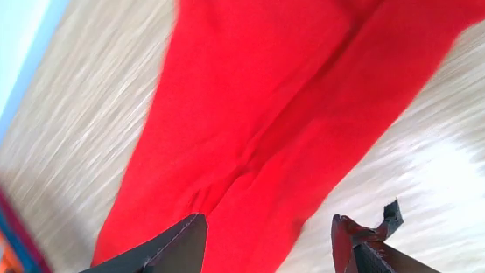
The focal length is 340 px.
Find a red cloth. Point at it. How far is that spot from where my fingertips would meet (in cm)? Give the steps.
Where the fingertips would meet: at (267, 219), depth ≈ 14.9 cm
Red cloth: at (292, 65), depth ≈ 25.6 cm
Ahead = object depth - fingertip depth = 25.6 - 14.9 = 10.7 cm
Right of the fingertips ≈ 1.7 cm
Down from the fingertips ≈ -10.3 cm
Straight-line distance = √(ahead² + right² + down²) = √(10.7² + 1.7² + (-10.3)²) = 14.9 cm
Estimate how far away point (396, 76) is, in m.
0.226
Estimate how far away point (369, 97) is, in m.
0.240
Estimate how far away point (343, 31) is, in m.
0.232
